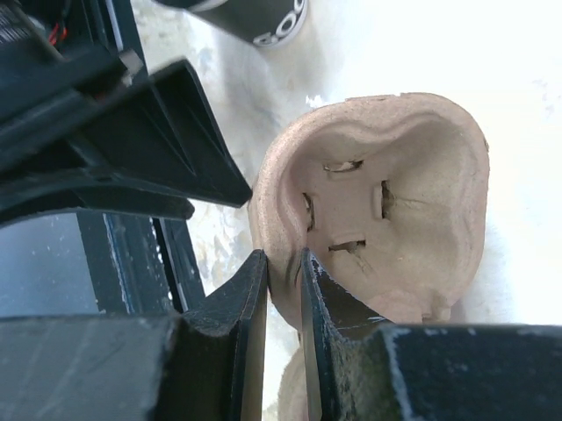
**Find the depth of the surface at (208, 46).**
31.7 centimeters from the camera.

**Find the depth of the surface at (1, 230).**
46.6 centimeters from the camera.

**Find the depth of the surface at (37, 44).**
14.7 centimeters from the camera.

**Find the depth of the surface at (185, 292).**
34.9 centimeters from the camera.

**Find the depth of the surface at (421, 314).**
16.8 centimeters from the camera.

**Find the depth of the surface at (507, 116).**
22.1 centimeters from the camera.

